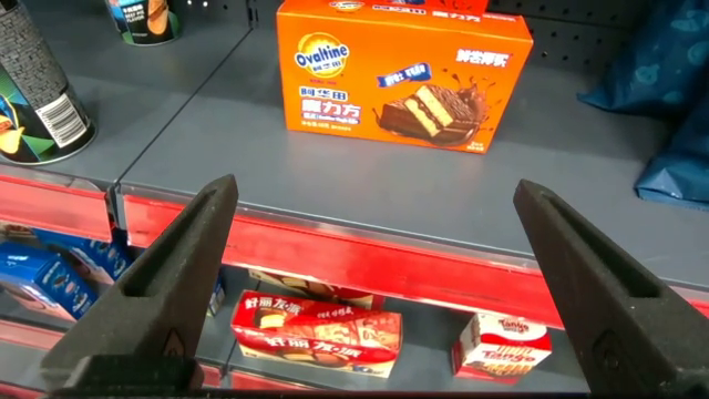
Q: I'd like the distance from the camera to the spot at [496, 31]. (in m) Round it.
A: 0.24
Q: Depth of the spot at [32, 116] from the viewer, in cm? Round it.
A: 25
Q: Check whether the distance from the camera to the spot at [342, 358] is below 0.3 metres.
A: no
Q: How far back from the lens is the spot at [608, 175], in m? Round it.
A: 0.31
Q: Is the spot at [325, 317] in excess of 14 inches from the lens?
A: yes
